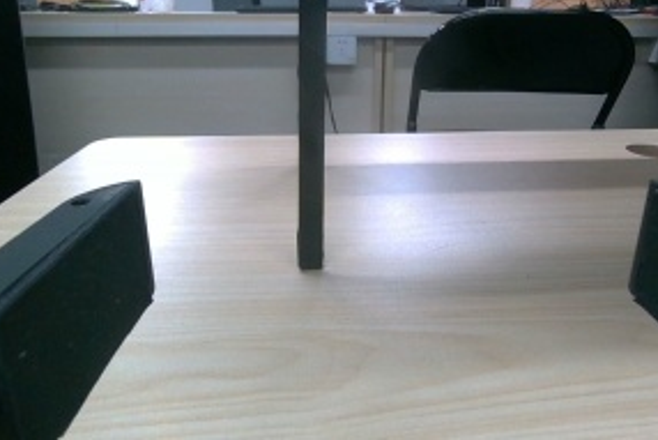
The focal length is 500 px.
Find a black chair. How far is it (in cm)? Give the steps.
Location: (521, 61)
Edges: (414, 70), (630, 67)
Size in the image = √((630 - 414)² + (70 - 67)²) = 216 px
Real size ≈ 42.9 cm
Distance = focal length × real size / size in the image = 500 × 42.9 / 216 = 99.3 cm
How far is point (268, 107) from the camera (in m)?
1.388
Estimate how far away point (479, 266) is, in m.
0.246
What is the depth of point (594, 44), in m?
0.940
